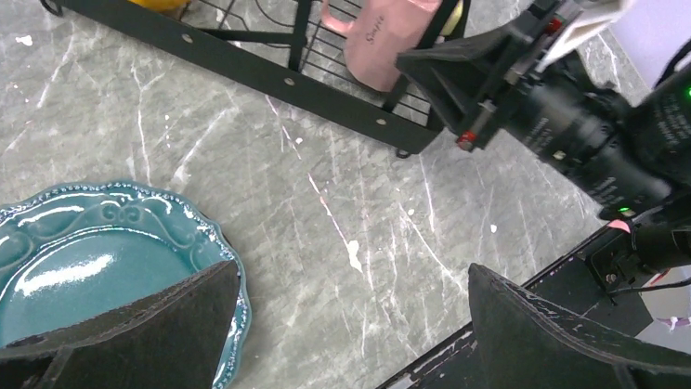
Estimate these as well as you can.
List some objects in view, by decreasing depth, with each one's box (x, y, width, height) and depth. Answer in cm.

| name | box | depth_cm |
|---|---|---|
| black dish rack | [41, 0, 418, 158] | 44.4 |
| pink mug | [321, 0, 120, 92] | 37.4 |

